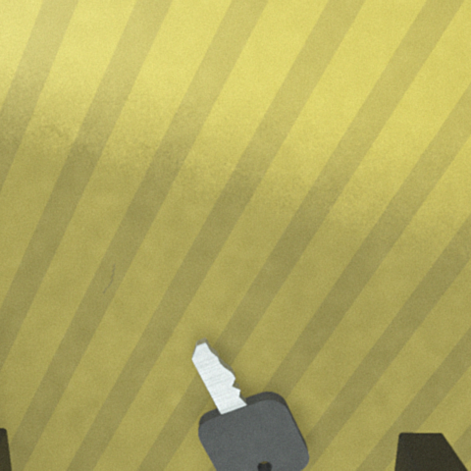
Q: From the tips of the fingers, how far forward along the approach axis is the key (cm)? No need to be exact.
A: 2 cm
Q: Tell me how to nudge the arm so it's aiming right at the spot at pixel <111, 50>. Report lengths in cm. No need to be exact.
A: 2 cm to the left, 9 cm up
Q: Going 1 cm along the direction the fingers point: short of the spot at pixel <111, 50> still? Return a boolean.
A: true
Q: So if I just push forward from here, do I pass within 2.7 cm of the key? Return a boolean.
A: true
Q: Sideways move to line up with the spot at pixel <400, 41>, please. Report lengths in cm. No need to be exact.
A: 4 cm to the right
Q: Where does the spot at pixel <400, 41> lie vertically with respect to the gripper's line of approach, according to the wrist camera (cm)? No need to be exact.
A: 9 cm up
